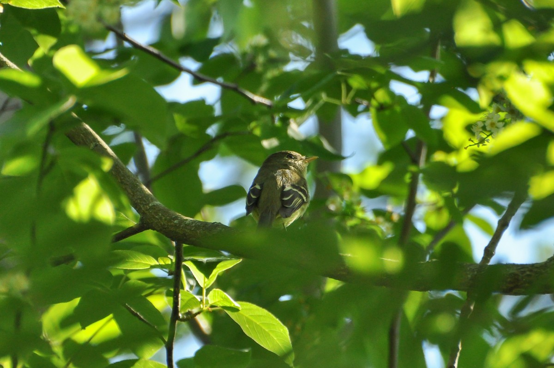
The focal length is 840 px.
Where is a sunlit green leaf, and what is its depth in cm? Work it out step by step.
Position in the image: (208, 271)
Edges: (192, 274), (241, 260)
Span in the image = √((241 - 192)² + (274 - 260)²) = 51 px
True span ≈ 6.1 cm
Distance from the camera = focal length · true span / span in the image = 840 · 6.1 / 51 = 100.5 cm
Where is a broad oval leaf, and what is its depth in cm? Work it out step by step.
Position in the image: (132, 260)
Edges: (113, 257), (157, 262)
Span in the image = √((157 - 113)² + (262 - 257)²) = 44 px
True span ≈ 4.9 cm
Distance from the camera = focal length · true span / span in the image = 840 · 4.9 / 44 = 93.5 cm
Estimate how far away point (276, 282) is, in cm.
69.1
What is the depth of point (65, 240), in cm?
68.0
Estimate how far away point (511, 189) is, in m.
0.637
